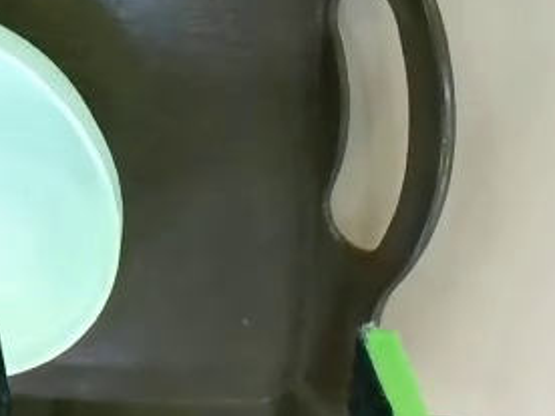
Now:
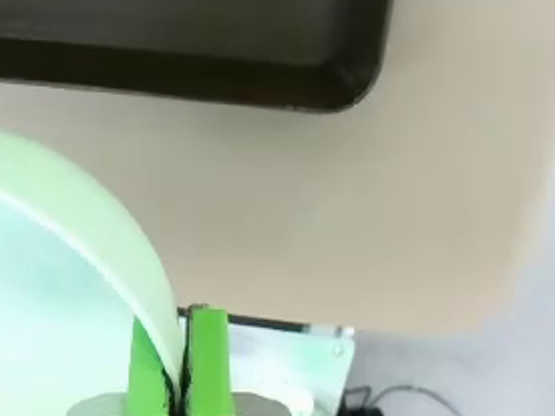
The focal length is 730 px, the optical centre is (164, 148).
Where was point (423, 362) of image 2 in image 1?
hidden
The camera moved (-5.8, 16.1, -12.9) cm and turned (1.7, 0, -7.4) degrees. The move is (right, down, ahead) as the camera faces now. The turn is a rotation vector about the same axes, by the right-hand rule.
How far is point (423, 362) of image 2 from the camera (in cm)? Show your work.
In image 1: hidden, so can't triangulate
Depth by eye ≈ 158.3 cm
